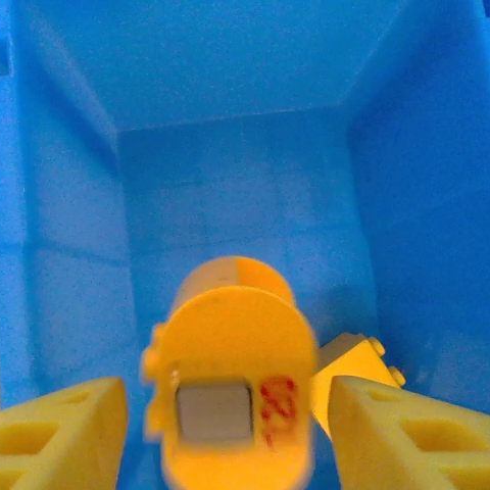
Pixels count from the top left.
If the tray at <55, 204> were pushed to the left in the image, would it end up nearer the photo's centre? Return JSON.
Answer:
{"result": "no"}
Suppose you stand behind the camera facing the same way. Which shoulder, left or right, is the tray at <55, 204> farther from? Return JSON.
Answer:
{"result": "right"}
